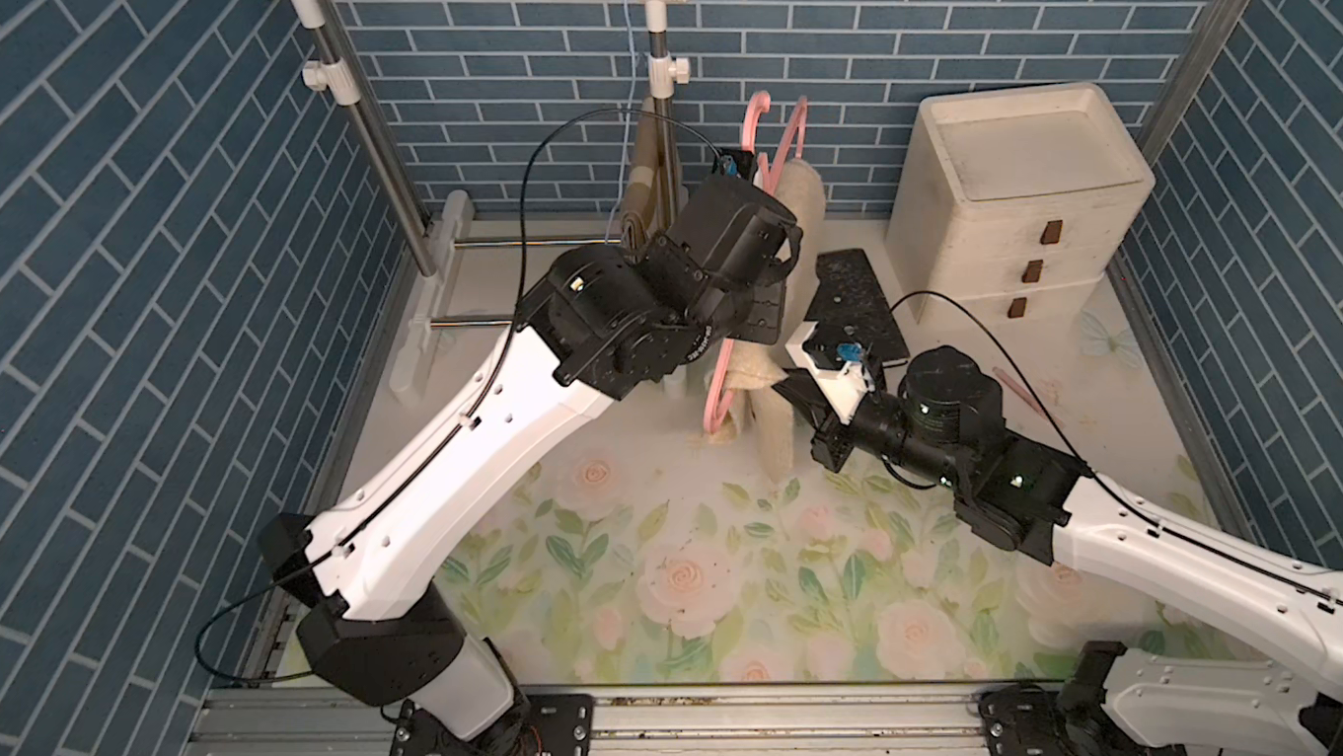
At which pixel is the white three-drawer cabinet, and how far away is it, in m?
(1010, 206), 0.909 m
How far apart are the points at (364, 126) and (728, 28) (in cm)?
48.3
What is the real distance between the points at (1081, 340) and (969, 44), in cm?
46.7
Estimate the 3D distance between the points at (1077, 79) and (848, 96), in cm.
32.7
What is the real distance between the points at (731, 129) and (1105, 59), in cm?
55.4
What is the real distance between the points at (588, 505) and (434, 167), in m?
0.61
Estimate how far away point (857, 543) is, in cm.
88.7
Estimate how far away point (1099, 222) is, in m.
0.94
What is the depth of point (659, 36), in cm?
79.0
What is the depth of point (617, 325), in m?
0.40
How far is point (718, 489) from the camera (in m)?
0.93
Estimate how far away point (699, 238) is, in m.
0.44
